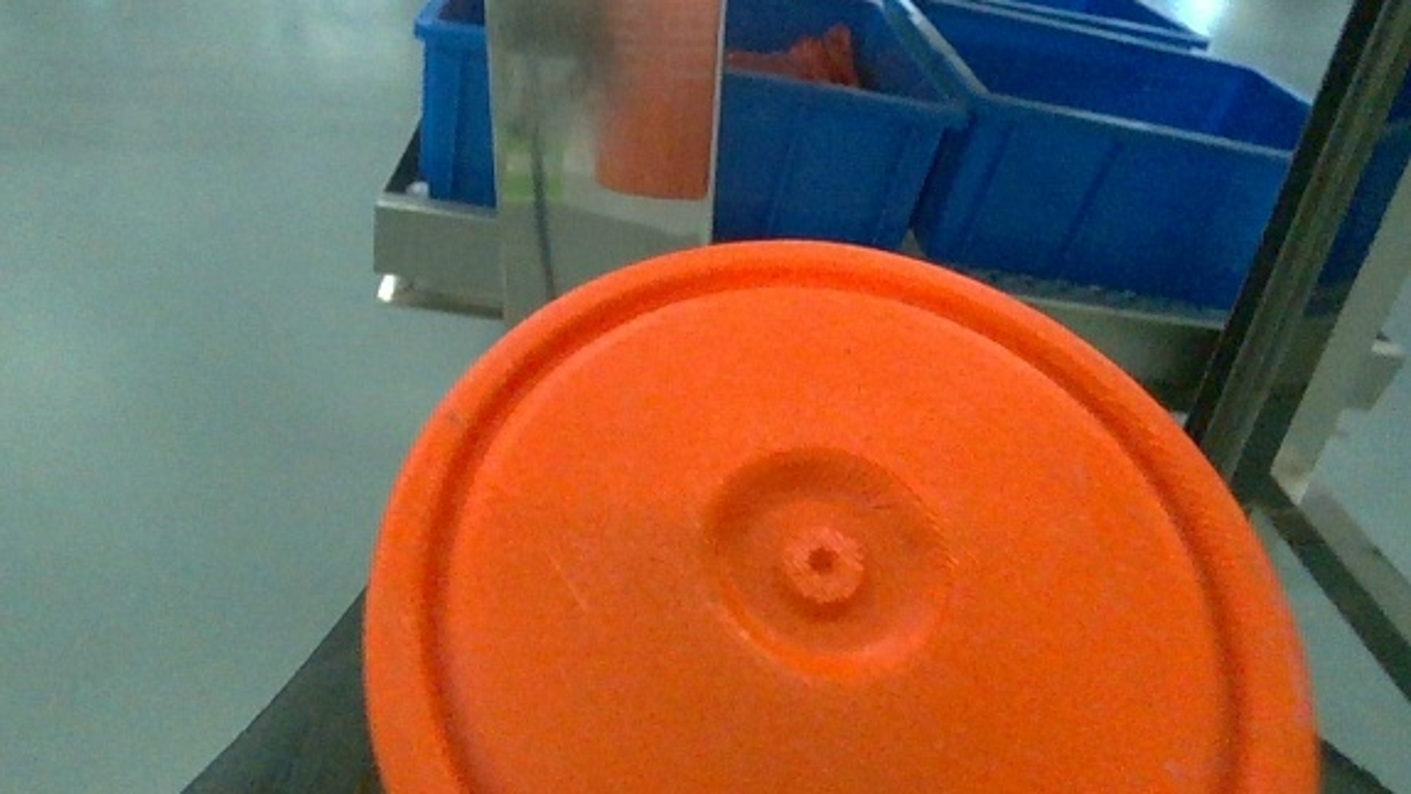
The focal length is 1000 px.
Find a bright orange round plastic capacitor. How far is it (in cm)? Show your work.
Location: (790, 539)
Edge pixels: (382, 542), (1257, 542)
Span in pixels = 1257 - 382 = 875 px
Real span: about 5.8 cm
Distance from the camera = focal length * real span / span in pixels = 1000 * 5.8 / 875 = 6.6 cm
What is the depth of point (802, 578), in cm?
6.7
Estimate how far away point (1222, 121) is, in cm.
119.1
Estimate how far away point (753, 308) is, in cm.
6.8
